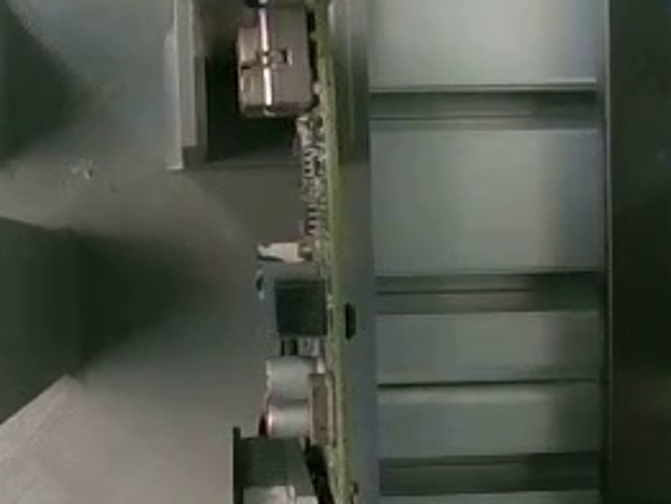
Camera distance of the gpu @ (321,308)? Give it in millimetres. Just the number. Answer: 141
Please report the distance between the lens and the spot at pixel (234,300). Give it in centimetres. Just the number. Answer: 21.3
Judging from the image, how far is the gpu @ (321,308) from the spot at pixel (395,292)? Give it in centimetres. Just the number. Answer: 8.2
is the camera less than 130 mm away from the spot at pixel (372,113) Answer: no
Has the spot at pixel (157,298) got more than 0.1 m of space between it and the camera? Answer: yes
